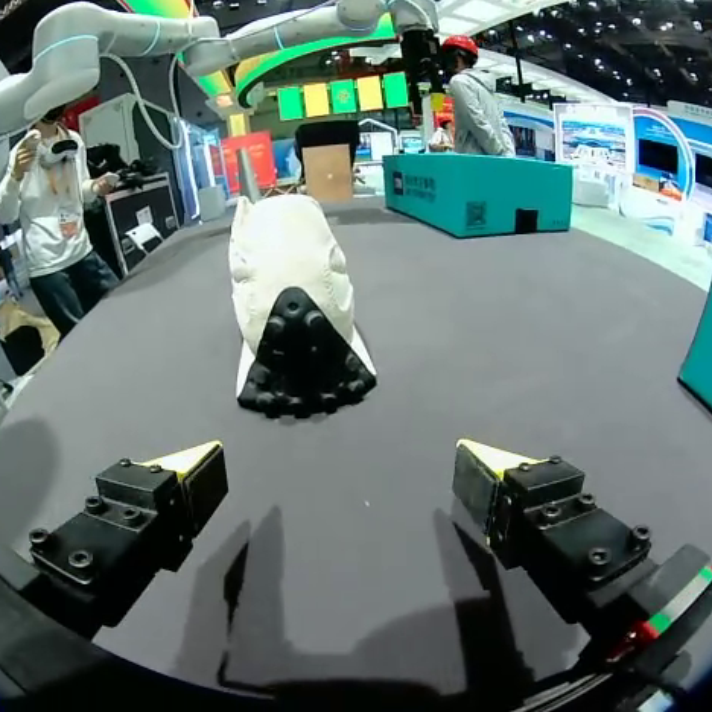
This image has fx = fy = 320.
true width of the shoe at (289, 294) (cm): 6.9
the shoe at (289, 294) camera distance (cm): 15.8
